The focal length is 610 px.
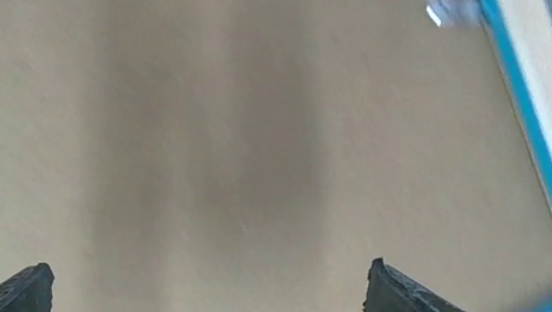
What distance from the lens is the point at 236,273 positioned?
206 millimetres

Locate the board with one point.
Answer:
(45,82)

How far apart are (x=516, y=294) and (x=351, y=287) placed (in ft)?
0.217

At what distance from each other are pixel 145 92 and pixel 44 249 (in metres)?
0.060

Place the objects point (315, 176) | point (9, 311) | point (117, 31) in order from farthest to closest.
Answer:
point (315, 176)
point (117, 31)
point (9, 311)

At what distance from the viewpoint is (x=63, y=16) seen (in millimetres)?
180

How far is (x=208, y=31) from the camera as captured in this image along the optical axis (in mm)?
192

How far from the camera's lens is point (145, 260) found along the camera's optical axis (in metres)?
0.198

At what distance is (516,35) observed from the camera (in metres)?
0.218

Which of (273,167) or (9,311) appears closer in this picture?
(9,311)

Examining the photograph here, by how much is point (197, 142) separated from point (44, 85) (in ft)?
0.166

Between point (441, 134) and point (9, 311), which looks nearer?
point (9, 311)

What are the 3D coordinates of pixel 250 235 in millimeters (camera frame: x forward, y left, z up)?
(206, 9, -27)

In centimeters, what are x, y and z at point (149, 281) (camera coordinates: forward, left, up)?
(19.9, 4.3, -4.2)

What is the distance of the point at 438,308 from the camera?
4.35 inches

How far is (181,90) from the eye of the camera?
193 millimetres

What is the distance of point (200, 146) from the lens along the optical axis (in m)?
0.197

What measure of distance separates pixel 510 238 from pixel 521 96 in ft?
0.169
